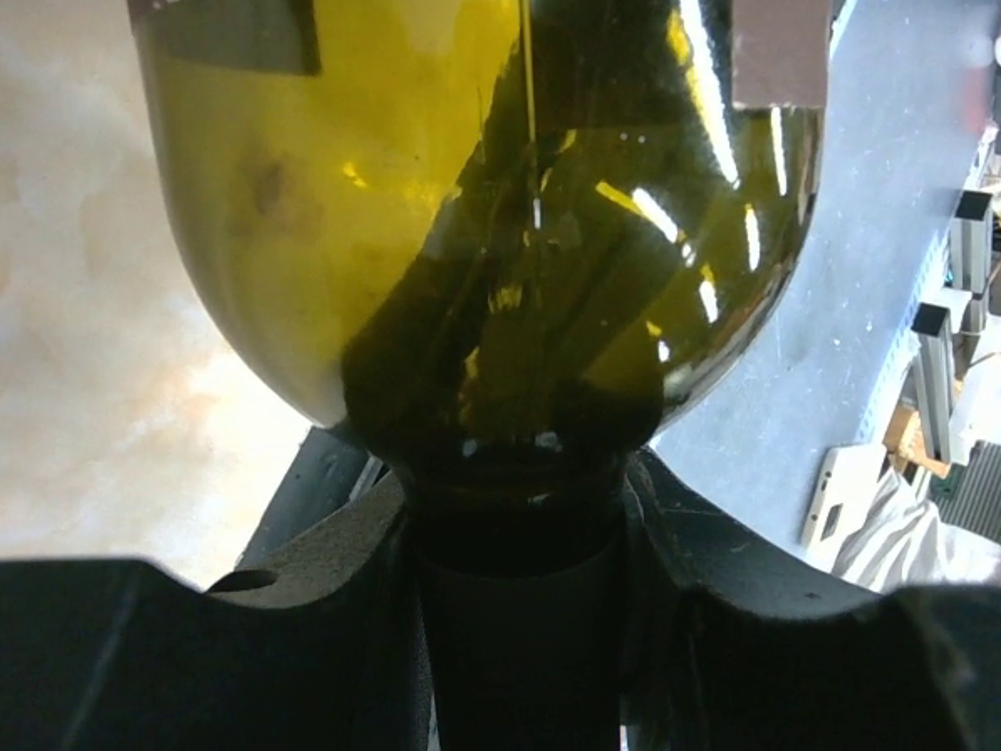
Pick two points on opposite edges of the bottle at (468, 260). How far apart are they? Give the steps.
True span ≈ 6.2 cm
Edge pixels: (185, 260), (793, 260)
Apparent span = 793 - 185 = 608 px
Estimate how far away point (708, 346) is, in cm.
7.7
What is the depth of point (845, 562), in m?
0.794
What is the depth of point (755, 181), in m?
0.070
